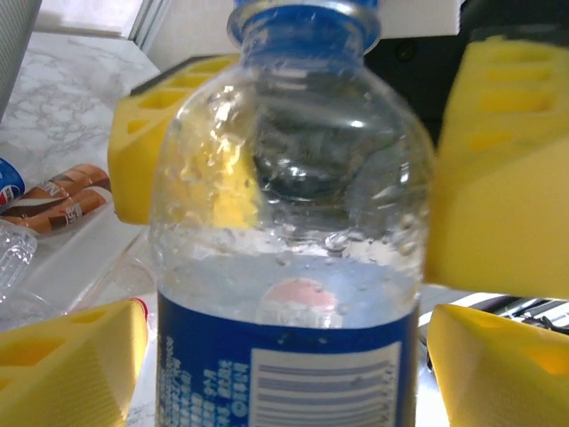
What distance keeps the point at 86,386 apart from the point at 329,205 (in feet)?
0.199

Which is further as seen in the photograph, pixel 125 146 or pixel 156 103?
pixel 156 103

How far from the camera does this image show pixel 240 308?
0.201 feet

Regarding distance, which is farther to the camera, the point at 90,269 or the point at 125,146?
the point at 90,269

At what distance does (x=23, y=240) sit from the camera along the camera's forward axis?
328 millimetres

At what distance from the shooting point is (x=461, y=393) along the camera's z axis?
7.8 cm

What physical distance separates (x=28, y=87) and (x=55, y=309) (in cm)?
39.6

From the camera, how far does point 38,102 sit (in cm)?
53.5

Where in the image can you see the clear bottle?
[293, 268]

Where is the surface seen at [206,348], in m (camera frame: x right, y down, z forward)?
(-0.014, 0.024, 0.061)

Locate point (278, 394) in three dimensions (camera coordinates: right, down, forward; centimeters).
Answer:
(-0.1, 3.2, 6.0)

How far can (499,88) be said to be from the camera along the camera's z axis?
6.9 centimetres

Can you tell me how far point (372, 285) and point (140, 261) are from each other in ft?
1.369

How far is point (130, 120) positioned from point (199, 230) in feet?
0.130

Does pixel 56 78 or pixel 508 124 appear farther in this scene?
pixel 56 78

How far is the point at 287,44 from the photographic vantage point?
77 millimetres

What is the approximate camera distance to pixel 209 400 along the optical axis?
0.203 ft

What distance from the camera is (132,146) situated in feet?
0.253
